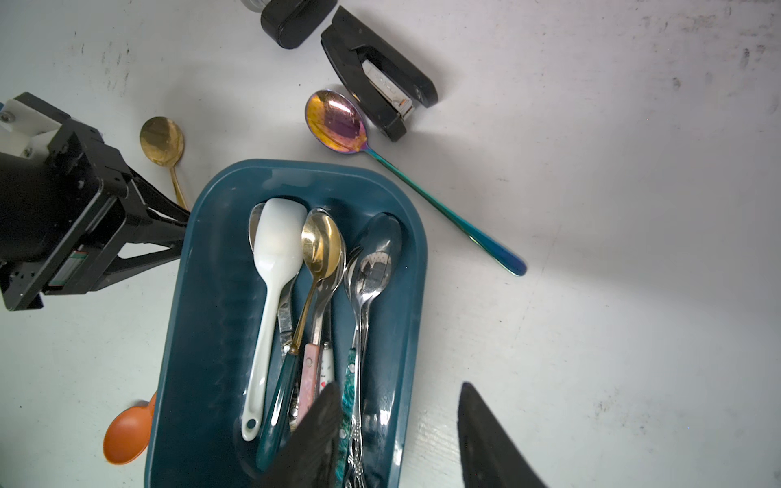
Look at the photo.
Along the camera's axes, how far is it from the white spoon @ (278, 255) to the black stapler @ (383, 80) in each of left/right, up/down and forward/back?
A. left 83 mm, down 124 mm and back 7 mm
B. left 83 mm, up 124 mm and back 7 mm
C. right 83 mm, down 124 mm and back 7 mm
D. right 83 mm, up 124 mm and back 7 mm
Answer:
D.
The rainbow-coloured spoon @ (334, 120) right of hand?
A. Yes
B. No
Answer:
B.
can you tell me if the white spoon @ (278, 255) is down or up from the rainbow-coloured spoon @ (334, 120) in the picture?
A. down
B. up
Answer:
A.
